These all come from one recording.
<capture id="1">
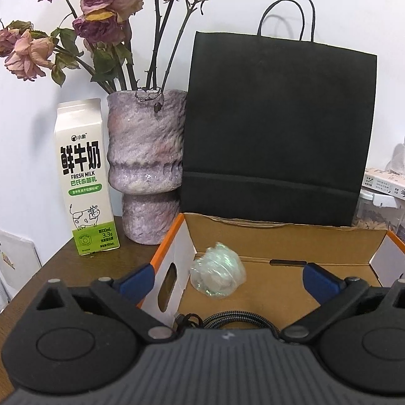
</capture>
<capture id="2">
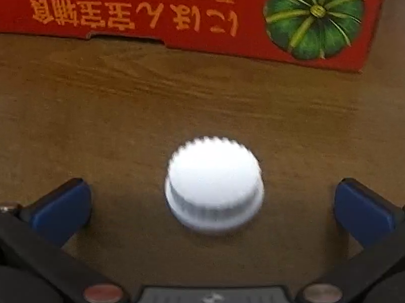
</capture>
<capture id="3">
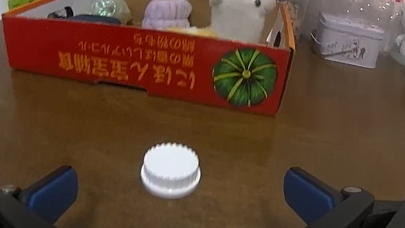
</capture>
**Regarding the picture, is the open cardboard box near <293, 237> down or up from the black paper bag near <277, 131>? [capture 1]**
down

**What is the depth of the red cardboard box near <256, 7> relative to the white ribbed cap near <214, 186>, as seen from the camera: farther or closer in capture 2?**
farther

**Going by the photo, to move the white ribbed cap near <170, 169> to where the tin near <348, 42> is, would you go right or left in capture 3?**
right

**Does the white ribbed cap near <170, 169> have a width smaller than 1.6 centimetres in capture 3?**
no

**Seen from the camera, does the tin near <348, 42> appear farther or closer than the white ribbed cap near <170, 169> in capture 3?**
farther

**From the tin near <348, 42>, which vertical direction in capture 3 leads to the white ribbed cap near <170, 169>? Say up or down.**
down

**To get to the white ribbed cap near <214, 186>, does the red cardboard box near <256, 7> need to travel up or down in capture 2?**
down

